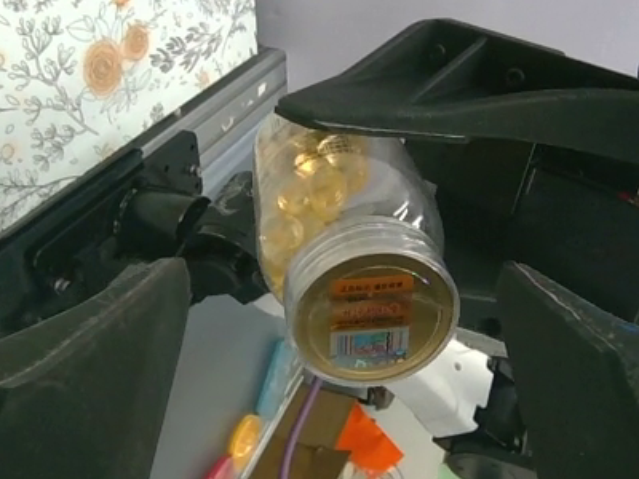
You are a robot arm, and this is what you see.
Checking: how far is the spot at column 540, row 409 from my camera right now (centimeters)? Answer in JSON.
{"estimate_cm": 11.6}
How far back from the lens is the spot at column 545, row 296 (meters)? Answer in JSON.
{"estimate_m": 0.115}
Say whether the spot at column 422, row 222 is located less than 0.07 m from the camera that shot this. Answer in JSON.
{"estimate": false}
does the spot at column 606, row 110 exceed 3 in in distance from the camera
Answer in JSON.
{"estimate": true}
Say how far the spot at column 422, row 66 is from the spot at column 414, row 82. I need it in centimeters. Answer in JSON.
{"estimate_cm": 1.6}
